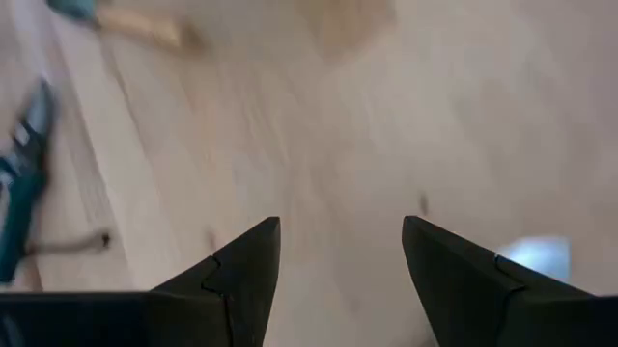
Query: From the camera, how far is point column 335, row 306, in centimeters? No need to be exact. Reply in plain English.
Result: Approximately 17 cm.
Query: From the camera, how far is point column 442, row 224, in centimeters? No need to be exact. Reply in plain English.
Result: That's 16 cm.
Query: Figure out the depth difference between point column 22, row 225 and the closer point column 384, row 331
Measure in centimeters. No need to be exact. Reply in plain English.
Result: Roughly 9 cm farther from the camera.
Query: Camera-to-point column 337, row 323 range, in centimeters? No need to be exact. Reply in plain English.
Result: Depth: 17 cm.
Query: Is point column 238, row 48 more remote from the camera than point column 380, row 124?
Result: yes
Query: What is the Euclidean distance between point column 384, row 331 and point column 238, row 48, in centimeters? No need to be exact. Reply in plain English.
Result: That's roughly 19 cm.
